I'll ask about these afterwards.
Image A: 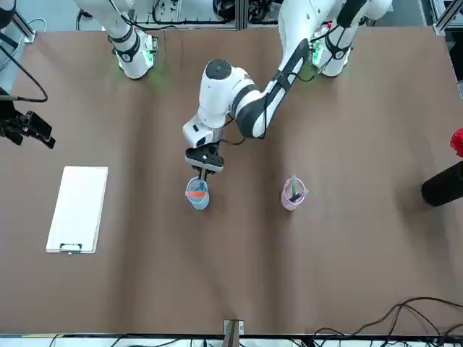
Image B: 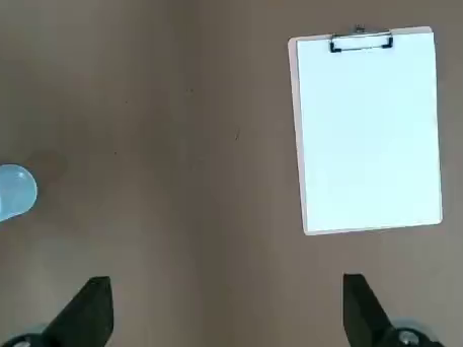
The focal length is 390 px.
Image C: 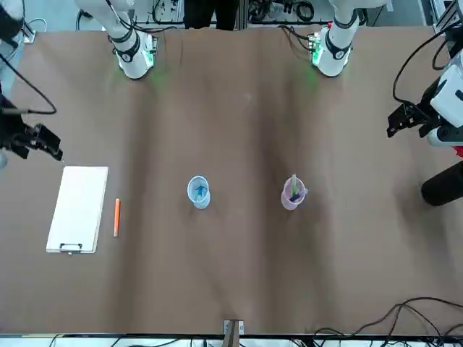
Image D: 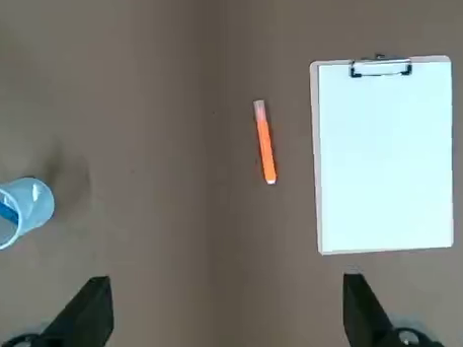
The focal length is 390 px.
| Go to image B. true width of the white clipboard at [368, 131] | 0.22 m. |
